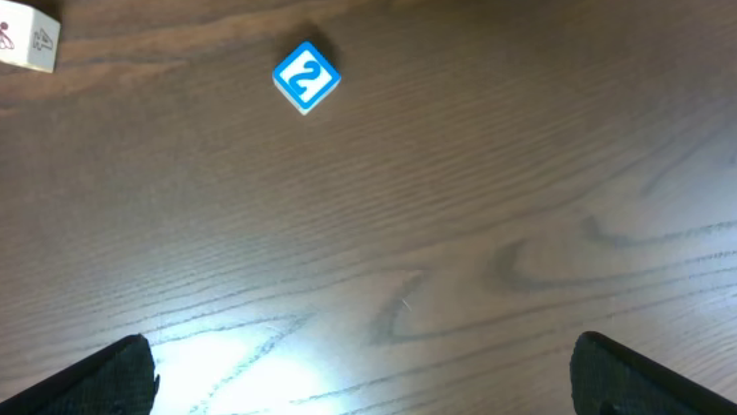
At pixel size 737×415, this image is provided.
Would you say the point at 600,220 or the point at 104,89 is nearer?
the point at 104,89

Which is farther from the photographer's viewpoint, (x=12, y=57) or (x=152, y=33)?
(x=152, y=33)

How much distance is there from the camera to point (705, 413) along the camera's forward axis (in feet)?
0.201

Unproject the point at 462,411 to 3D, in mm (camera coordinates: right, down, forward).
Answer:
(71, 153, 323)

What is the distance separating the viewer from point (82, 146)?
0.861 feet

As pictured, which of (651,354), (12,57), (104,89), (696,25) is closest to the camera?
(12,57)

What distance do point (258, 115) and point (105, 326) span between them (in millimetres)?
171

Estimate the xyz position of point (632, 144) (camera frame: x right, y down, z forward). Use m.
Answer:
(0.196, -0.047, 0.323)

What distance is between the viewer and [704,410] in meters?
0.062

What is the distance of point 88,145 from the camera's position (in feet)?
0.862

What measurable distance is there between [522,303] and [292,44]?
0.802 ft

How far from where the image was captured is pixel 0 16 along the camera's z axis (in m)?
0.222

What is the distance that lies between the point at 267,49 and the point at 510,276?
231 mm

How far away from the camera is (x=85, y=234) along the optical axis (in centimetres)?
26.8

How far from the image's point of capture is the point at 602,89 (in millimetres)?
315

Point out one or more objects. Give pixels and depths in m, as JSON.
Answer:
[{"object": "dragonfly block", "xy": [12, 32], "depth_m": 0.224}]

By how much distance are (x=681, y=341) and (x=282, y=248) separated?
325 millimetres

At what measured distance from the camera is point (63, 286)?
0.269 m
